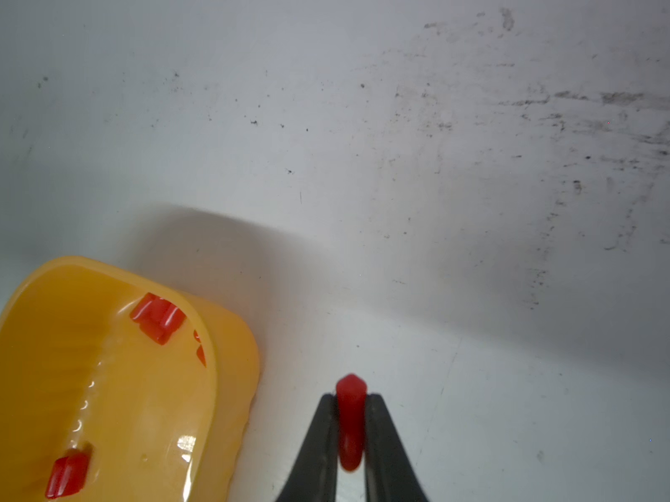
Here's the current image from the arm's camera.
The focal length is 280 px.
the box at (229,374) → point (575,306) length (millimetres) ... 203
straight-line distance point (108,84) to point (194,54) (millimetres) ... 103
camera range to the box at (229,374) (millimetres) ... 157
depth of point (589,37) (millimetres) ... 189
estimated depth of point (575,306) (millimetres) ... 162
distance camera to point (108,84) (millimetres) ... 302
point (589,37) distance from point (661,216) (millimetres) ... 124
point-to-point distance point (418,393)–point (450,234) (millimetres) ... 97
